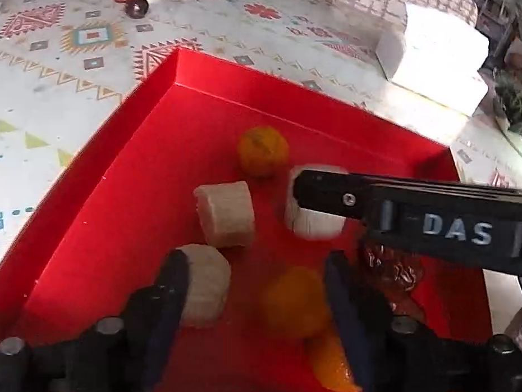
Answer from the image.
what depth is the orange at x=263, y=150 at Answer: The distance between the lens and the orange at x=263, y=150 is 20.1 centimetres.
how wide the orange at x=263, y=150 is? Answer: The breadth of the orange at x=263, y=150 is about 3.1 centimetres.
